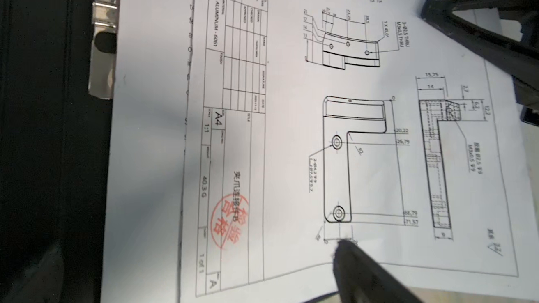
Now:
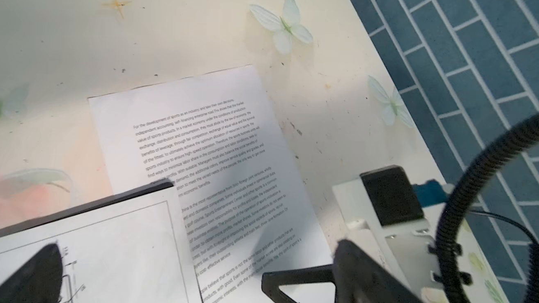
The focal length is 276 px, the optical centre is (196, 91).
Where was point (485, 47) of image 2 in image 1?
out of view
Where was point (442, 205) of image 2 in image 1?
out of view
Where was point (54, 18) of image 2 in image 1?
out of view
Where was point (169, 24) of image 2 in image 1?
out of view
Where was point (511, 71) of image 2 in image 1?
out of view
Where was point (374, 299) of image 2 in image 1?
on the gripper
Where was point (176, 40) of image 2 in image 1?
out of view
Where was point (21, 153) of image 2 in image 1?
out of view
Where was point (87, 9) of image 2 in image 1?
out of view
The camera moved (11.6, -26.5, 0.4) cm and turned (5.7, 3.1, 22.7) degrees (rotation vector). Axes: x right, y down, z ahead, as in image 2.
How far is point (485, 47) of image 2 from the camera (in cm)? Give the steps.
In image 1: out of view, so can't triangulate
Depth by eye: about 44.9 cm
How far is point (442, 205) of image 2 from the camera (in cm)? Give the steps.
In image 1: out of view, so can't triangulate
Depth by eye: about 16.0 cm
